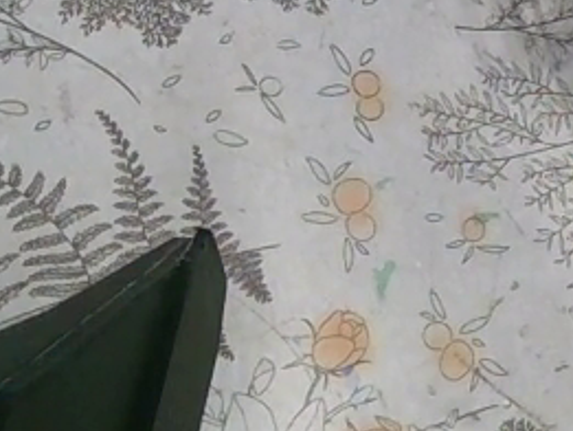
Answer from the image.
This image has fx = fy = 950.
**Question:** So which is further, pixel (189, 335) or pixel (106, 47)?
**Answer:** pixel (106, 47)

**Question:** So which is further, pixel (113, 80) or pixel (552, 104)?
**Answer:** pixel (552, 104)

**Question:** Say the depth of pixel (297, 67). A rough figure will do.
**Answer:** roughly 0.30 m

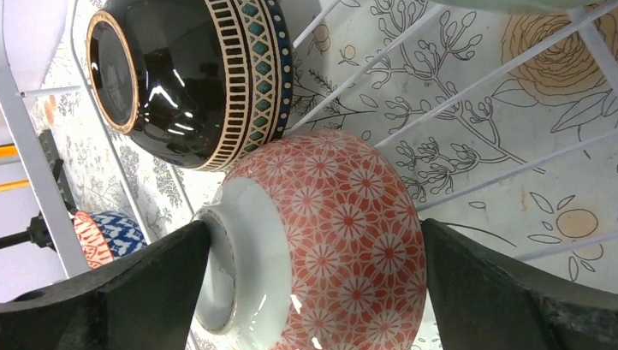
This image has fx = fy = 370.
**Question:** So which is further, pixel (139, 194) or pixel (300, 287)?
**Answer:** pixel (139, 194)

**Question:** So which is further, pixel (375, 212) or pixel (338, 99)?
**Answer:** pixel (338, 99)

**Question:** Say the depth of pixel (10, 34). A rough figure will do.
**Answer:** roughly 0.42 m

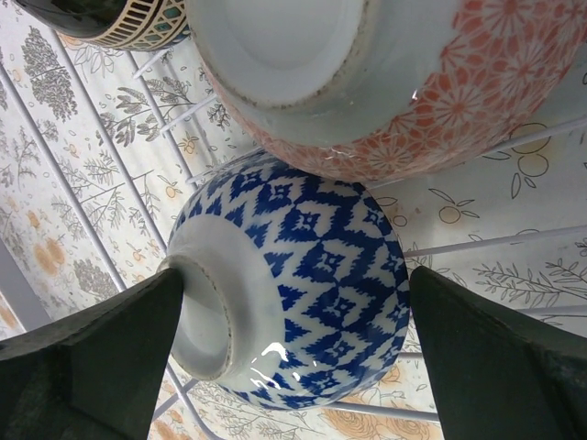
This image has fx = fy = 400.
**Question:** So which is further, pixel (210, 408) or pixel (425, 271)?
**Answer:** pixel (210, 408)

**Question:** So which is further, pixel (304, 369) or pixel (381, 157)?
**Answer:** pixel (304, 369)

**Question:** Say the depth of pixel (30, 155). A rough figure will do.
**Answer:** roughly 0.35 m

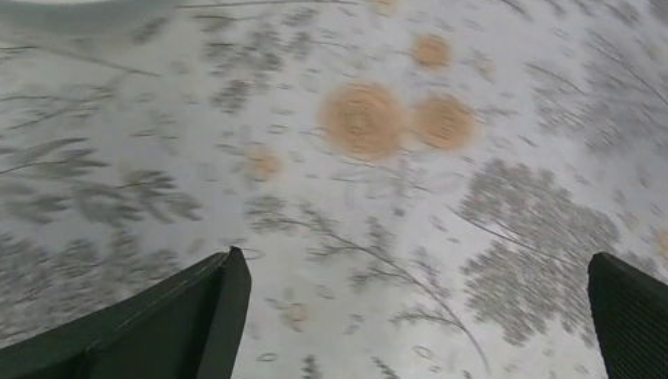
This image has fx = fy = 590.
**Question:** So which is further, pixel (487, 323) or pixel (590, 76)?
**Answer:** pixel (590, 76)

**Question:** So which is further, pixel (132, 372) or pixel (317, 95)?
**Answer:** pixel (317, 95)

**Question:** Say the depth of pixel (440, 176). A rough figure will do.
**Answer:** roughly 0.28 m

